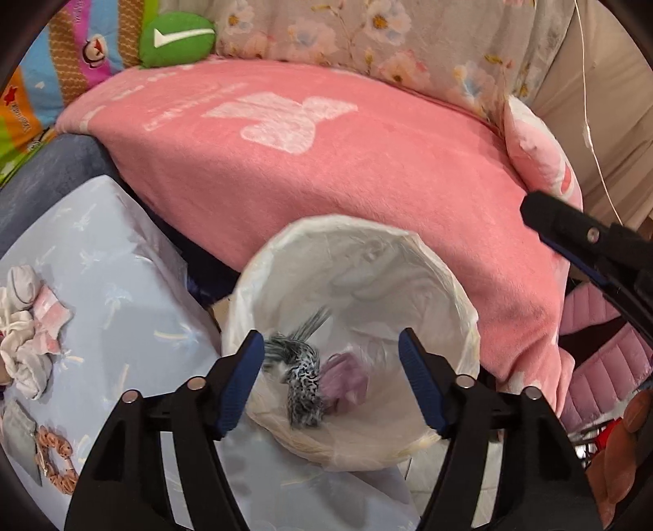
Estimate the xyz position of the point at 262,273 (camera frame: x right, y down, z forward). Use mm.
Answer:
(-62, 5, 217)

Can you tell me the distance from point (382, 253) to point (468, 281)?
118 mm

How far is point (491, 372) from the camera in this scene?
32.9 cm

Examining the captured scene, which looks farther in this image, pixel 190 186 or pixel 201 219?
pixel 201 219

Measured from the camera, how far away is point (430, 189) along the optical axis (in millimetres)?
322

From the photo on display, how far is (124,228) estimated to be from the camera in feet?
0.76

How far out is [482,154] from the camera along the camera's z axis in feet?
1.49

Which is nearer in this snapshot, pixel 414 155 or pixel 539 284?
pixel 539 284

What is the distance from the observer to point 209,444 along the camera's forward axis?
51mm

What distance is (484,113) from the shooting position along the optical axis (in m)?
0.61

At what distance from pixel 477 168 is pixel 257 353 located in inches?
19.29

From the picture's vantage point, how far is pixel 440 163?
0.38 m

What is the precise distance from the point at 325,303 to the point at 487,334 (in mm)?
255

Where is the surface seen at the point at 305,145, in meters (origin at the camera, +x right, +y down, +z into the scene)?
(-0.037, -0.168, 0.316)

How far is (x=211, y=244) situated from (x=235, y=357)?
15.02 inches

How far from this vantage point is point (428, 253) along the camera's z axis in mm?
275

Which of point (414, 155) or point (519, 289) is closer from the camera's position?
point (519, 289)

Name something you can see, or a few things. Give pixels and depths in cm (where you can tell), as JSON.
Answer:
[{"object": "black-and-white speckled scrap", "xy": [302, 376]}, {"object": "white plastic bag", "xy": [433, 278], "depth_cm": 27.9}, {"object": "pink scrunchie", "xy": [57, 462]}, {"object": "light-blue table", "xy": [123, 286], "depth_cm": 19.1}, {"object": "pink blanket", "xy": [327, 163], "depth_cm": 30.0}]
